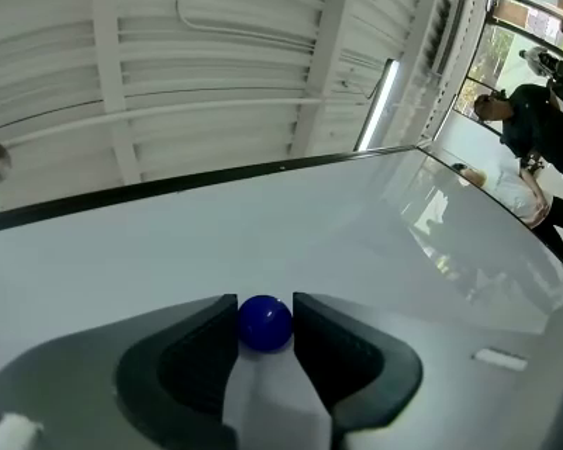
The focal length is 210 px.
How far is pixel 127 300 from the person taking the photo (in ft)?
0.354

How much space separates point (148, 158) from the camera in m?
1.277

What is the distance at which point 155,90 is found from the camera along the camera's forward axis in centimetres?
97.0

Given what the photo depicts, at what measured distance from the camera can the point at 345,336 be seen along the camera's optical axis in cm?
7.2

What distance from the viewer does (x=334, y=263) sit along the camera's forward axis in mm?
176

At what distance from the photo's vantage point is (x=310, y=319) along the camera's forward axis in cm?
9.2

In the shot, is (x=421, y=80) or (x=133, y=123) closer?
(x=133, y=123)

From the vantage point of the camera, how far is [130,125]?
1.030m

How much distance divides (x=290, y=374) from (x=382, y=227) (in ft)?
0.593

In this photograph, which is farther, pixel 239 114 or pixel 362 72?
pixel 362 72

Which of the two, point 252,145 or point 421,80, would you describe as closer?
point 252,145

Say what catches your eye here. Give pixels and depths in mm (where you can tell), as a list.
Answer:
- paper [277, 438]
- round blue magnet [265, 324]: 102 mm

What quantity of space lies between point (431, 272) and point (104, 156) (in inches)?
64.32

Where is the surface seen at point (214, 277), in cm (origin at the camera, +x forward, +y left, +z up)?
(13.8, 4.4, -3.6)

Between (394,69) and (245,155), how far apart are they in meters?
1.613

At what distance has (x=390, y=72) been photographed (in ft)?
4.982

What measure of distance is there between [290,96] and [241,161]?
2.410 ft

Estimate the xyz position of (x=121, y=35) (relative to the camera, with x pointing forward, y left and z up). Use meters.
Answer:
(0.639, 0.806, 0.937)
